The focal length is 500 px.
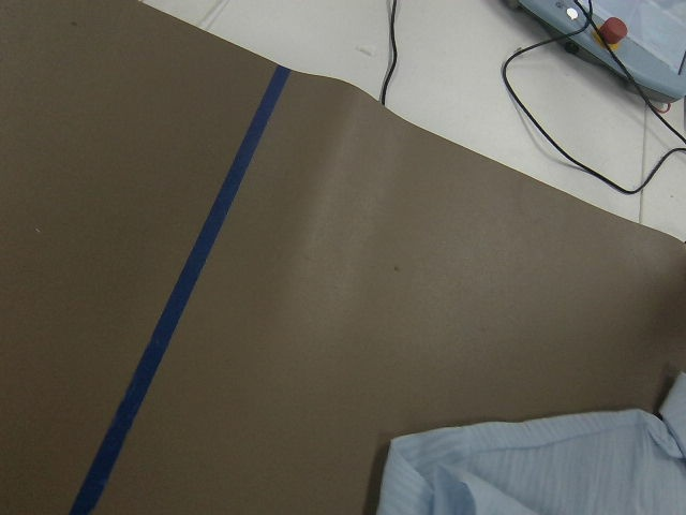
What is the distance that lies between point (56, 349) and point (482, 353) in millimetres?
251

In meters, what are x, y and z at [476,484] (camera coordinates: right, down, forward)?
(0.079, 0.134, 0.297)

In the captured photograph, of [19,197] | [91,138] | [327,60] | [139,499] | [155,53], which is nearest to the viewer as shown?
[139,499]

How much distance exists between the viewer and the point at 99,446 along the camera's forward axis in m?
0.250

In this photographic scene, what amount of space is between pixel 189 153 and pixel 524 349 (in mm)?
256

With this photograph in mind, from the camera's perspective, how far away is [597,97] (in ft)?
1.975

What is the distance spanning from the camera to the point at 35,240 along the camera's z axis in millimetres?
274

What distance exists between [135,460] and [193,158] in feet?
0.586

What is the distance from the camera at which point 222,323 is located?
0.943 feet

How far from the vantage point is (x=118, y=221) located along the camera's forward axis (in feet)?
0.952

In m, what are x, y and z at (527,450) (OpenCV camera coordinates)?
(0.116, 0.119, 0.314)

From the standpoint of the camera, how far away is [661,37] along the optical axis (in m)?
0.624

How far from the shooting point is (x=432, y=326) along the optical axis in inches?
12.79

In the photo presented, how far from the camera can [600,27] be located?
1.912 feet

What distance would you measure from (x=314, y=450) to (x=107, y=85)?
0.258 m

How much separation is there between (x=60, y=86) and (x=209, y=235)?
0.132 m

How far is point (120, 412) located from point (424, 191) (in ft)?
0.783

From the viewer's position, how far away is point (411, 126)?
374 millimetres

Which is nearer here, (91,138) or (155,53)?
(91,138)

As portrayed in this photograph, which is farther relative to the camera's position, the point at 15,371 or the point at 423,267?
the point at 423,267

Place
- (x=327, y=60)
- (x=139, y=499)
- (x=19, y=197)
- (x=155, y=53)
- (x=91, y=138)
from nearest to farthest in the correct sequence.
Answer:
1. (x=139, y=499)
2. (x=19, y=197)
3. (x=91, y=138)
4. (x=155, y=53)
5. (x=327, y=60)

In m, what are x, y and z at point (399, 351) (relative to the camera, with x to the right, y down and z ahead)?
(0.035, 0.057, 0.312)

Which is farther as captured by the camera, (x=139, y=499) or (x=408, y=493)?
(x=408, y=493)
